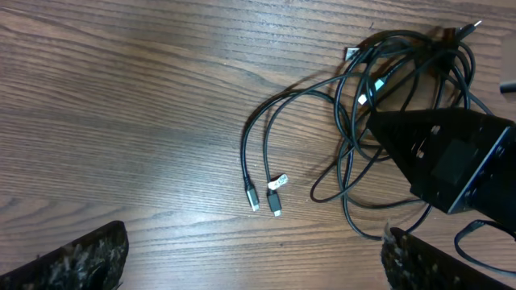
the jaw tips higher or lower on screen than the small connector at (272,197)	lower
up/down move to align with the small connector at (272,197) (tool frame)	down 10.8 cm
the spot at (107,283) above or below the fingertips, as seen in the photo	below
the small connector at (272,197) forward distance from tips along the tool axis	16.5 cm
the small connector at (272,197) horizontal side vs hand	right
